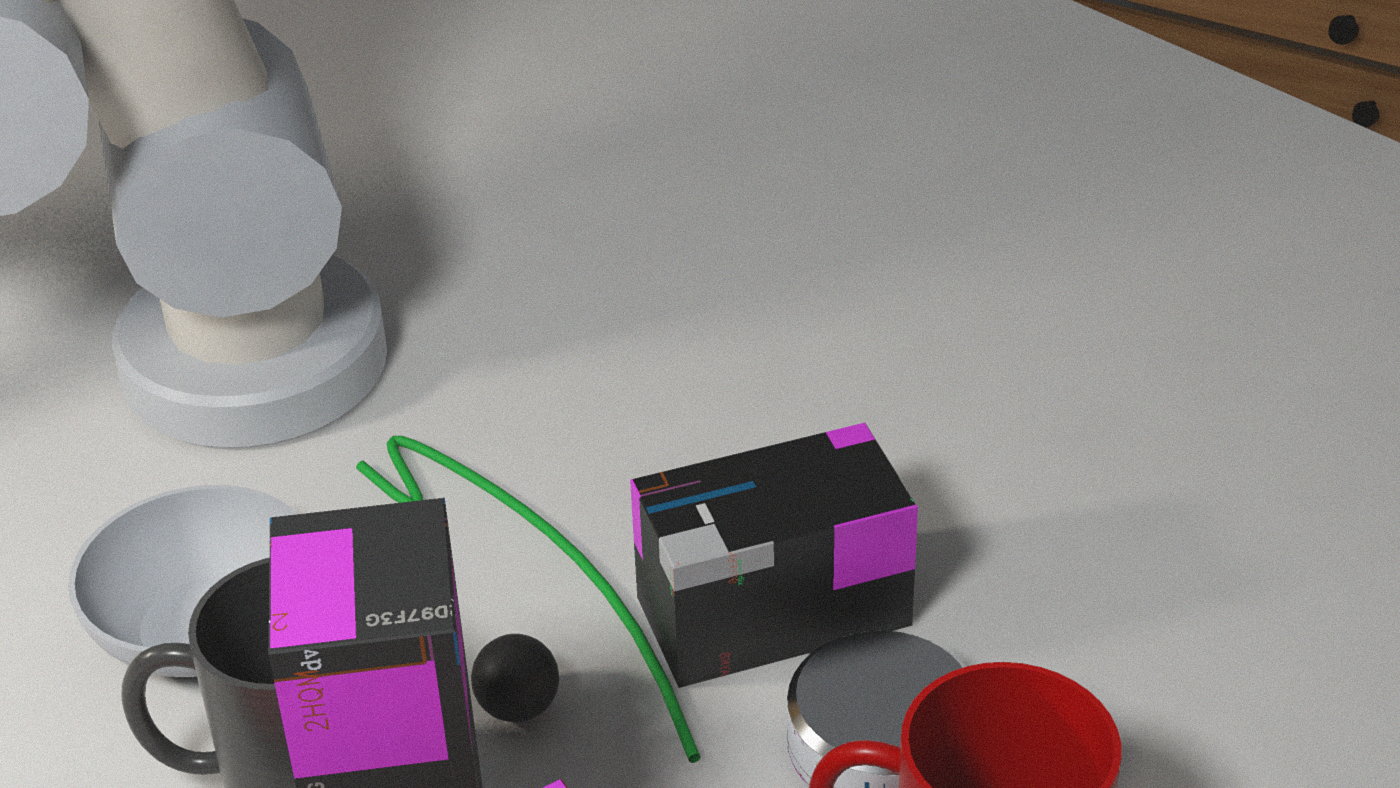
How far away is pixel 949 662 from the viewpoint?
0.997 meters

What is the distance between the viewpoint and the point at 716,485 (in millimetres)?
1029

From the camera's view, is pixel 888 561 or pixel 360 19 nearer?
pixel 888 561

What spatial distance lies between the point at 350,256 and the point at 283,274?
18.2cm

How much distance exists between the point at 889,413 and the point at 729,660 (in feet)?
0.676

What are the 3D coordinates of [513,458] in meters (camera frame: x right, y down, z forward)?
(-0.097, 0.033, 1.166)

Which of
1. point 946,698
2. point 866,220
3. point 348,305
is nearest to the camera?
point 946,698

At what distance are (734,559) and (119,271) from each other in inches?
19.18

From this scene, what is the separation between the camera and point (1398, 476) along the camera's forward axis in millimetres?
1137

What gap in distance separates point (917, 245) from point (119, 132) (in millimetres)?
460

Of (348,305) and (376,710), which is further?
(348,305)

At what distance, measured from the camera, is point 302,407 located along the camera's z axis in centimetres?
116.9

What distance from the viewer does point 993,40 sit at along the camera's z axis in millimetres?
1478

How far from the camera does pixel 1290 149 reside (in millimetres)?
1370

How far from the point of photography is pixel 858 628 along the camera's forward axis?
1.052m

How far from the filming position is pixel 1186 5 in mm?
2178

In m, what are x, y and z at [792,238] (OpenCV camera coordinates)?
(0.054, -0.091, 1.311)
